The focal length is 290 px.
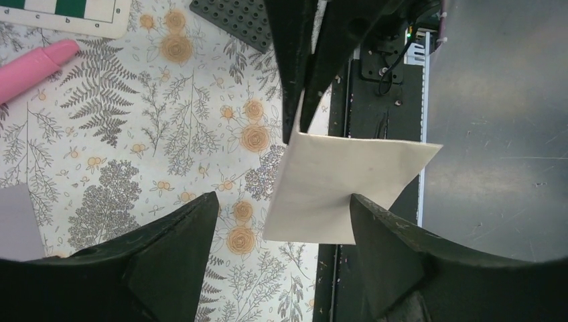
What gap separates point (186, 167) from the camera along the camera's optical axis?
0.404 m

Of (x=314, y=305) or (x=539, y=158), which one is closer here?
(x=314, y=305)

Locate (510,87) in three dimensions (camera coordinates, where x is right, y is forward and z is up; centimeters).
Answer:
(38.7, 48.8, 13.1)

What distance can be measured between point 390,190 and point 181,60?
0.372 metres

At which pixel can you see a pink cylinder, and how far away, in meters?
[37, 61], 0.361 meters

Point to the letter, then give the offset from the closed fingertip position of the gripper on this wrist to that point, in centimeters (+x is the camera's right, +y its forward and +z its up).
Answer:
[341, 184], offset (3.0, -0.5, 0.8)

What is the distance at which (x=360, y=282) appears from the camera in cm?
42.6

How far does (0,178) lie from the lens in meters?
0.369

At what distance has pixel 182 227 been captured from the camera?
102 millimetres

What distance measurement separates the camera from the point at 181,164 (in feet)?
1.323

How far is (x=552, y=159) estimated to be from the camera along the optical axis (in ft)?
1.607

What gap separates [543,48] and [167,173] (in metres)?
0.665

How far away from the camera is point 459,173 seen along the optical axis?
46.2 cm

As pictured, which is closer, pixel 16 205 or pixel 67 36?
pixel 16 205

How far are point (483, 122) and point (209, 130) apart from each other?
445mm

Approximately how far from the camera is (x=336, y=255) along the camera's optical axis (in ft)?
1.408

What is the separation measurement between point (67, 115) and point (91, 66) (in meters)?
0.076

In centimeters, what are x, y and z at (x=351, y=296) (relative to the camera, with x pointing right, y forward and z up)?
(9.7, 42.3, -19.5)

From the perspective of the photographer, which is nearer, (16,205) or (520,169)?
(16,205)
